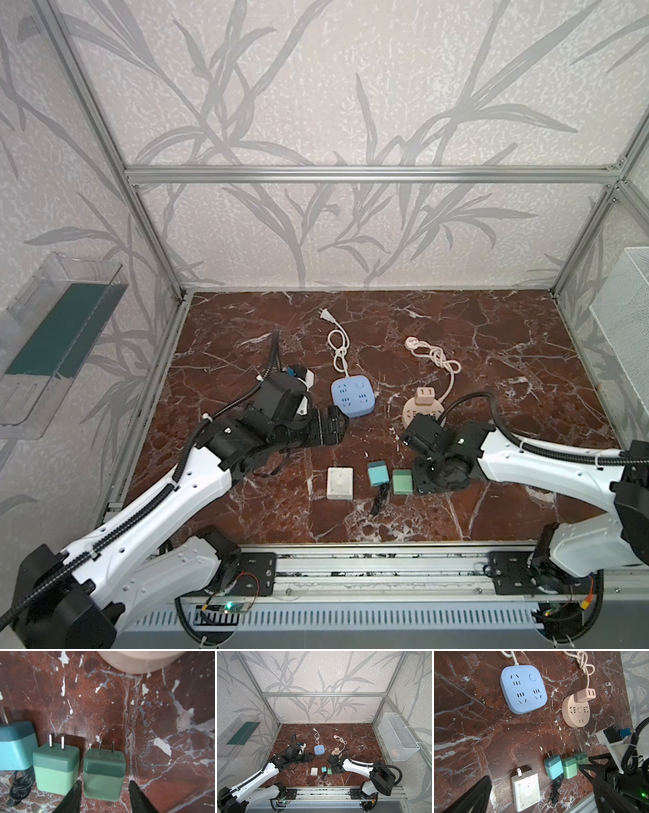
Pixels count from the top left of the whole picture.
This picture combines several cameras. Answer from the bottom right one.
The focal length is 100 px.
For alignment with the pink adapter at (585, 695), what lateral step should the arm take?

Something like 11.9cm right.

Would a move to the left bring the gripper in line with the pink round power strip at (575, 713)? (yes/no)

no

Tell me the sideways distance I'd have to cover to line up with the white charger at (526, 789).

Approximately 3.4cm left.

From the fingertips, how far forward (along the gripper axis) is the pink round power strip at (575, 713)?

Close to 22.5cm.

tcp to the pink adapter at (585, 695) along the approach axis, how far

Roughly 21.3cm ahead of the tips.

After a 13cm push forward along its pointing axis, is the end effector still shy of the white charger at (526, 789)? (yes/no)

no

